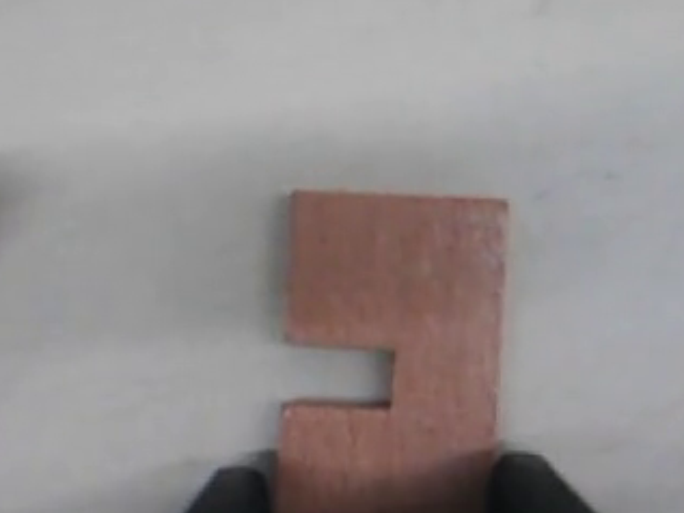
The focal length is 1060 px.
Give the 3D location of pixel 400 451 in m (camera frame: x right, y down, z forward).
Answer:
(0.007, 0.023, 0.122)

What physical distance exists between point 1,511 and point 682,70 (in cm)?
9.9

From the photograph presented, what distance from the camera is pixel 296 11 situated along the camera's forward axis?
0.431 ft

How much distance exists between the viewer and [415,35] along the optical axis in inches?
5.16

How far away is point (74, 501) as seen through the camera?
0.13 m

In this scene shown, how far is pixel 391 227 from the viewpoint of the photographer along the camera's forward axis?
0.12 m

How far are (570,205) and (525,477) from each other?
1.45 inches

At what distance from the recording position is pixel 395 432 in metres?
0.12

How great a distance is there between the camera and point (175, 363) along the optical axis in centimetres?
12.9

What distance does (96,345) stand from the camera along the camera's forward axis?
12.9cm

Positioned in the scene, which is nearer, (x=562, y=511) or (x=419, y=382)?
(x=562, y=511)

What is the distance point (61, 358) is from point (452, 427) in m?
0.05

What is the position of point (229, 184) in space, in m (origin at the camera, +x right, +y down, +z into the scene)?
(-0.014, -0.009, 0.130)

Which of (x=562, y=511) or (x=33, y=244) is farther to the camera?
(x=33, y=244)

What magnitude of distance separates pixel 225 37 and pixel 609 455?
69 millimetres

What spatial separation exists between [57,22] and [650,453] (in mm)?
89

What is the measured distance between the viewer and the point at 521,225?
130 mm

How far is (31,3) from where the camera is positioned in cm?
13.1

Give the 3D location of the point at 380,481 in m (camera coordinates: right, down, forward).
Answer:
(0.004, 0.026, 0.122)
